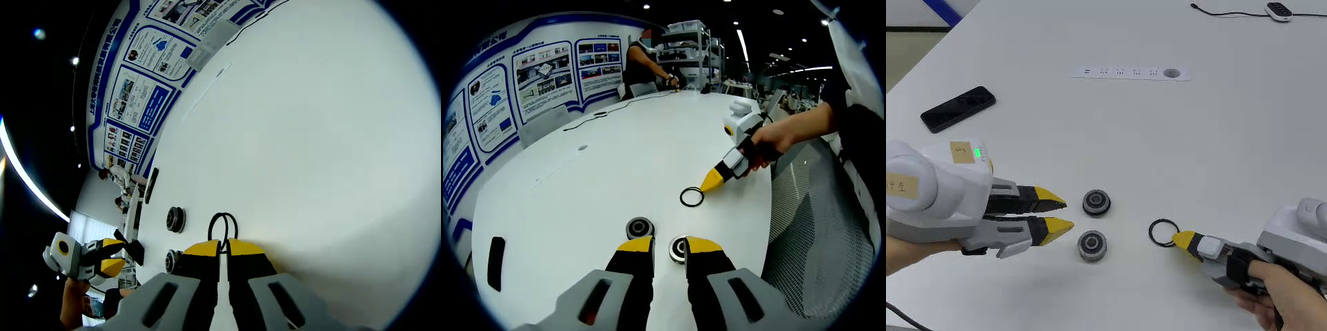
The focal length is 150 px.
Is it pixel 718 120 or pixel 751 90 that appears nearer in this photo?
pixel 718 120

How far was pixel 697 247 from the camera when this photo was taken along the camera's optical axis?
0.09 metres

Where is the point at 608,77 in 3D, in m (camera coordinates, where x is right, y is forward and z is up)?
(-1.024, 2.036, 1.595)

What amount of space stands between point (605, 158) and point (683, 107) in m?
0.62

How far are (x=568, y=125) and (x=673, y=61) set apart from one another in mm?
2001

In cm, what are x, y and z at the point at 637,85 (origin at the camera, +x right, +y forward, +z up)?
(-31.7, 138.9, 90.8)

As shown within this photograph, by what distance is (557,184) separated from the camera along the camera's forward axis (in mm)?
321

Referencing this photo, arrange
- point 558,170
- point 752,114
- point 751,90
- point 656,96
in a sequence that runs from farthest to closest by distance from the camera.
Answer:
point 751,90 → point 656,96 → point 558,170 → point 752,114

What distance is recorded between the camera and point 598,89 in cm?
200.9

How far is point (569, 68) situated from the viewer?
1.39 metres

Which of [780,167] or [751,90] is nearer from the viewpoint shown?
[780,167]

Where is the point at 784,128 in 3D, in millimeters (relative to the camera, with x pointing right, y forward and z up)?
(210, 190, 72)

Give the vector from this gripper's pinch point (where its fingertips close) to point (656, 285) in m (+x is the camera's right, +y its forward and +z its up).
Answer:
(-0.017, 0.032, -0.096)

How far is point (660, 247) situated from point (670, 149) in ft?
0.93

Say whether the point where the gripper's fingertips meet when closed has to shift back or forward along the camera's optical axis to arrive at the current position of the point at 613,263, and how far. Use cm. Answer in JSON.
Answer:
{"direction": "back", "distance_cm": 5.0}

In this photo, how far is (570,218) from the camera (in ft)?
0.78

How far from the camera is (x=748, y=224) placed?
210 millimetres

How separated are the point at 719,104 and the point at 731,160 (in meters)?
0.86

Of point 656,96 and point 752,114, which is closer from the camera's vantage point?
point 752,114

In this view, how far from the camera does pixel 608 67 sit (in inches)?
76.06

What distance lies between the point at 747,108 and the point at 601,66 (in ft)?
8.43

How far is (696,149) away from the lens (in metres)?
0.42

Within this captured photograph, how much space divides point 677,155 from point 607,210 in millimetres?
227

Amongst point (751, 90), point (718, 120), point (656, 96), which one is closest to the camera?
point (718, 120)

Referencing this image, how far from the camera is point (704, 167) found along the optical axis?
1.136ft

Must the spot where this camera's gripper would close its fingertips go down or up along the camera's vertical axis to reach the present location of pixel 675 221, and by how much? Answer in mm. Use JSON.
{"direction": "down", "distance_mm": 30}

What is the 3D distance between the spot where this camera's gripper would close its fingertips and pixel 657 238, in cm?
10.7
